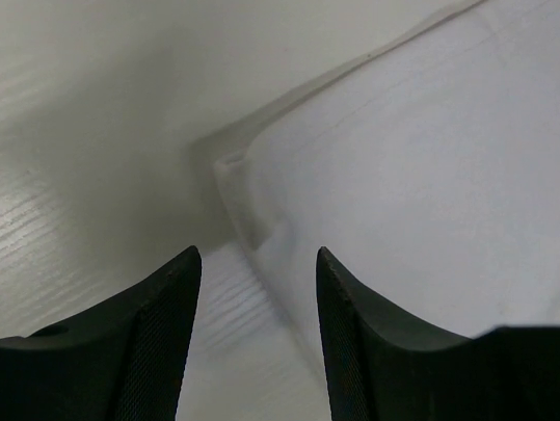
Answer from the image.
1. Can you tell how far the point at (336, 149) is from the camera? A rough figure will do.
I'd estimate 17 cm.
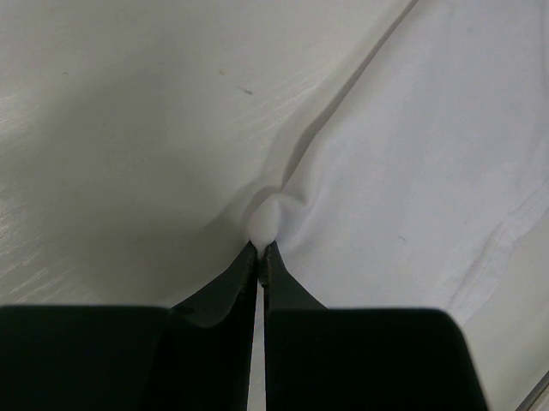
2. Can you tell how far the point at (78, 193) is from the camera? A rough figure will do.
I'd estimate 11 cm.
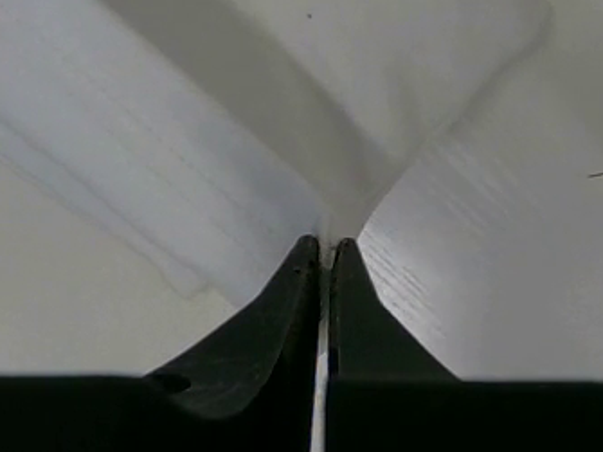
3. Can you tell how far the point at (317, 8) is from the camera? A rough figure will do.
I'd estimate 24 cm.
